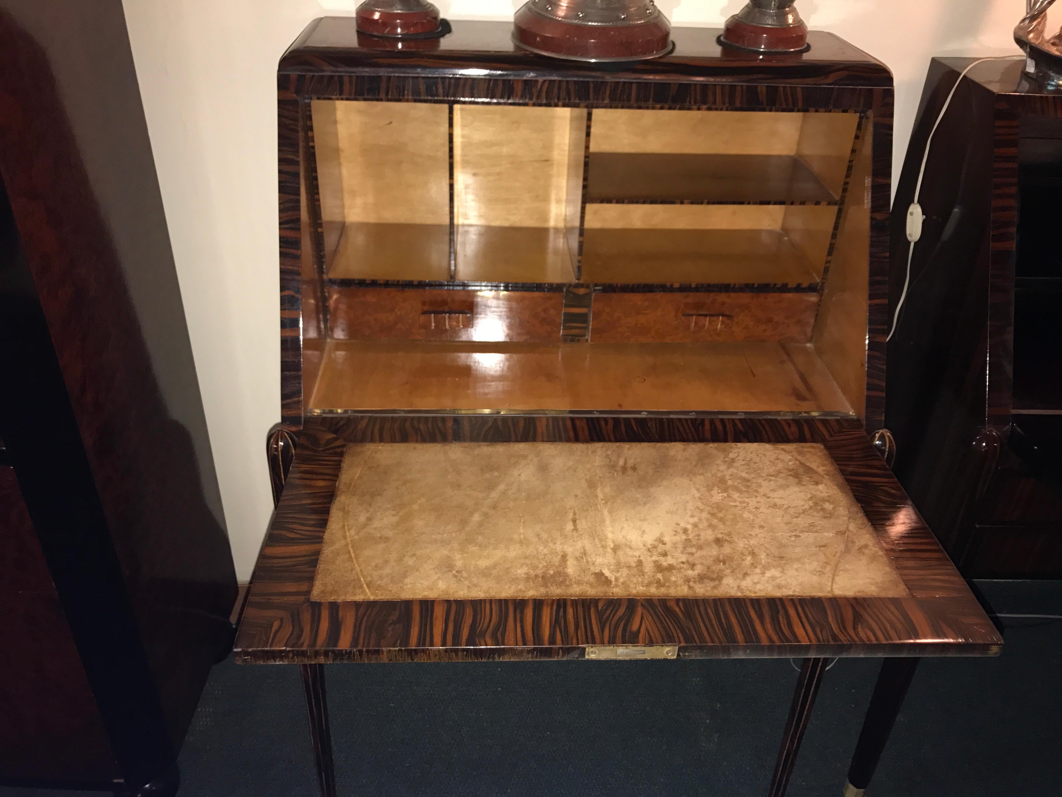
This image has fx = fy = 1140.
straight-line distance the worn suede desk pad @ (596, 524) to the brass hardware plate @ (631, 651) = 0.2 metres
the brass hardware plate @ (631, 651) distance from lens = 1.2 metres
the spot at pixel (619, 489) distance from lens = 1.4 metres
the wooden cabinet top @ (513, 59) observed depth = 1.4 metres
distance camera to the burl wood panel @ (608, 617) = 1.2 metres
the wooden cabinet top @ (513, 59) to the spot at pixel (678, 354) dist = 0.5 metres
